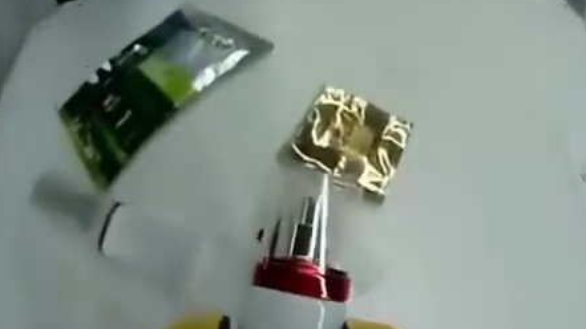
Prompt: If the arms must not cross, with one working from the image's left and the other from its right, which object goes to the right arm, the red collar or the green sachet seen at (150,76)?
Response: the red collar

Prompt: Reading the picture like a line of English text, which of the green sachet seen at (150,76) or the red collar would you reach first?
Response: the green sachet

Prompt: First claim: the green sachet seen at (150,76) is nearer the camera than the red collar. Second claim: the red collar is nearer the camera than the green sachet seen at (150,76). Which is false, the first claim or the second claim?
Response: the first claim

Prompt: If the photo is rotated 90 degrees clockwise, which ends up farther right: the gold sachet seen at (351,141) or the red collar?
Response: the gold sachet

